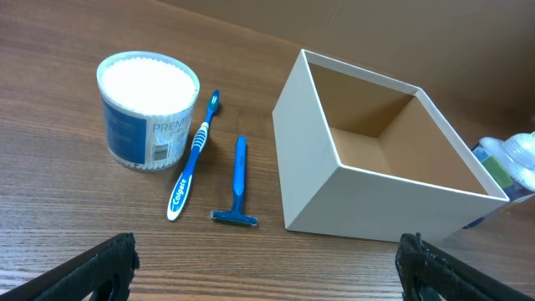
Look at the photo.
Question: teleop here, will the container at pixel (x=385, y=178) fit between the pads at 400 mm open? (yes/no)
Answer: Yes

